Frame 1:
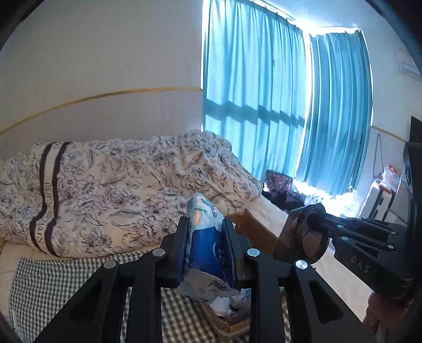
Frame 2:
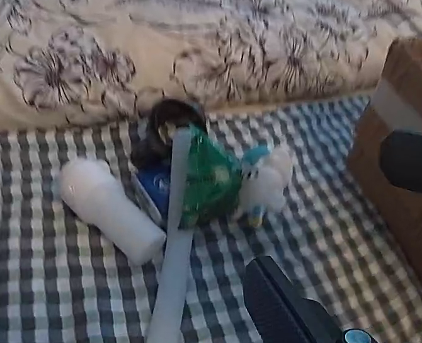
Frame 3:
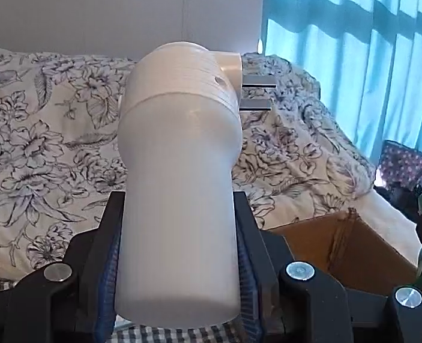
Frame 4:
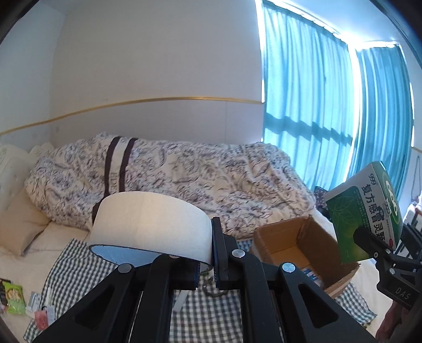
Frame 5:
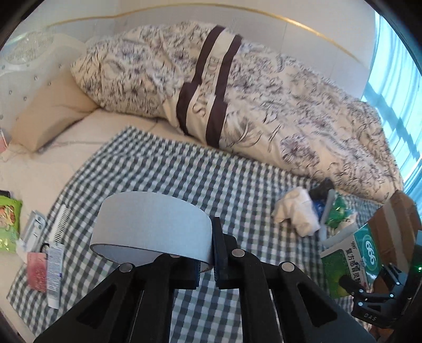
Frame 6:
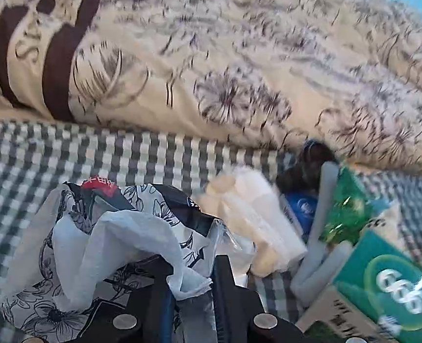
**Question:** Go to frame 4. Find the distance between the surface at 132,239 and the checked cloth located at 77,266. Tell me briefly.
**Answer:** roughly 62.0 cm

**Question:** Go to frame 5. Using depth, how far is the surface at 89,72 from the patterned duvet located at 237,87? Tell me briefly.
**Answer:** 55.8 cm

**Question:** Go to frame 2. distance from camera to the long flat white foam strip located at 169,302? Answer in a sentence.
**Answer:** It's about 26.8 cm away.

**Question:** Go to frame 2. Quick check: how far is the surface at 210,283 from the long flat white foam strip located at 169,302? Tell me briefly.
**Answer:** Approximately 3.7 cm.

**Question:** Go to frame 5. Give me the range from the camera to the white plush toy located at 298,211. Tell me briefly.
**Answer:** 24.6 cm from the camera.

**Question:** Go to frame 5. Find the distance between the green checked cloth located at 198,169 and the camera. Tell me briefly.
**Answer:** Roughly 34.6 cm from the viewpoint.

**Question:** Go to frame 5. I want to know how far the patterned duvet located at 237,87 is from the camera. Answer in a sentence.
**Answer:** I'd estimate 48.7 cm.

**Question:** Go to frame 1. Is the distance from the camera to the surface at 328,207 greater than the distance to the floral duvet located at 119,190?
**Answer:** yes

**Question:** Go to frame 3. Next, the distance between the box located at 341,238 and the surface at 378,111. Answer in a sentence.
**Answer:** It comes to 148.5 cm.

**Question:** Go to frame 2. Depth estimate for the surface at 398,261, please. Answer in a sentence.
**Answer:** It's roughly 32.5 cm from the lens.

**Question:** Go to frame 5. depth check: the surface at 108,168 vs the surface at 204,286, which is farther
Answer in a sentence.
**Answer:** It's the surface at 108,168.

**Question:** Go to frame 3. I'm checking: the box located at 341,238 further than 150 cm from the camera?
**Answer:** no

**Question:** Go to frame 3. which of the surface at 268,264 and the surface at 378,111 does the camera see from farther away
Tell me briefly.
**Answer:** Probably the surface at 378,111.

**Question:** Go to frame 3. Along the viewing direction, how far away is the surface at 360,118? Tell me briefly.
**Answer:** Maybe 185.6 cm.

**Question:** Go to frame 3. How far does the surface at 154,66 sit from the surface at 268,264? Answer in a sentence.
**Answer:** I'd say 7.5 cm.

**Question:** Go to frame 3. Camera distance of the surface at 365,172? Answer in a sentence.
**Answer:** The camera is 83.0 cm from the surface at 365,172.

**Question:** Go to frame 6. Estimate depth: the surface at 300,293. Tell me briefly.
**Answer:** Around 23.1 cm.

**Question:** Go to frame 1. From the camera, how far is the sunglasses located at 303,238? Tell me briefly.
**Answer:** About 12.2 cm from the camera.

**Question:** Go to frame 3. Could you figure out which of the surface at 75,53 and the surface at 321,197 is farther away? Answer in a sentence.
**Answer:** The surface at 75,53, it's more distant.

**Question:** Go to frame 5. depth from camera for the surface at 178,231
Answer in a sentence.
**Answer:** It's about 7.9 cm away.

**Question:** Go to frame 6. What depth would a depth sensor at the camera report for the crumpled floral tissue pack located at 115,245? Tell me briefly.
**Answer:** About 10.0 cm from the camera.

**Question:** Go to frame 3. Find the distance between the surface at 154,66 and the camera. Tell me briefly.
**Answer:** Close to 12.2 cm.

